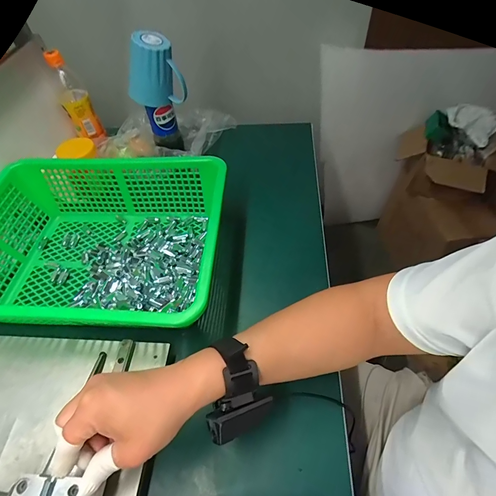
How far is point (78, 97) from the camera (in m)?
0.647
